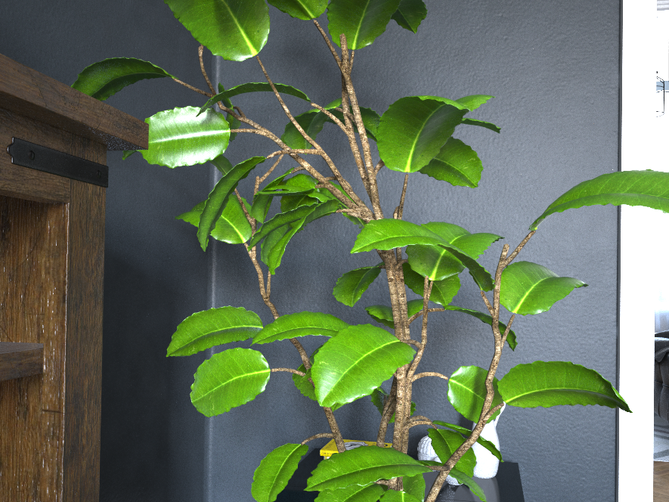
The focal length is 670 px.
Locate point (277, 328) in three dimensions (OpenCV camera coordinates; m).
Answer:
(-0.10, 0.14, 1.21)

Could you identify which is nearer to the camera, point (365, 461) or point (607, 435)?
point (365, 461)

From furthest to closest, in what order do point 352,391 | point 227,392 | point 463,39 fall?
point 463,39 > point 227,392 > point 352,391

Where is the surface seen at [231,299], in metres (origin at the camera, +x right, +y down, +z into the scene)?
(-0.36, 0.17, 2.37)

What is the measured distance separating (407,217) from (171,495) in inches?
46.3

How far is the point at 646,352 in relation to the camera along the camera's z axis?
6.66ft

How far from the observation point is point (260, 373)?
4.10ft

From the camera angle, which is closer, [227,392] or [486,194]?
[227,392]

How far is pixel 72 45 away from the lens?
5.26 feet

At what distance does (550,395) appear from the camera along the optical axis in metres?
1.04

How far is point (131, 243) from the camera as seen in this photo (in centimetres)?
186

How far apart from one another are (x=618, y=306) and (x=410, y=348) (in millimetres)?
1305

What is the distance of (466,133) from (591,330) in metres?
0.75

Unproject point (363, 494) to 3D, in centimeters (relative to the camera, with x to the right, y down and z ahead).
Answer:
(5, 38, 105)

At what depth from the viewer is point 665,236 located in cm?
627

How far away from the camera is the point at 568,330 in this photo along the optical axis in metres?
2.11

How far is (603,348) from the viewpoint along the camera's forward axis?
209 centimetres

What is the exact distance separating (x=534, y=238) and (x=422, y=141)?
1.13 m

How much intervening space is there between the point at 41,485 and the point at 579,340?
169 centimetres

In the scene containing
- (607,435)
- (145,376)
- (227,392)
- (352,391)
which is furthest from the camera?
(607,435)

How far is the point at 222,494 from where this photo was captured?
2342mm

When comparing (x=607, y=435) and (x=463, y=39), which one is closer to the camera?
(x=607, y=435)

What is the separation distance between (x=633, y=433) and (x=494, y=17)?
1.39 metres
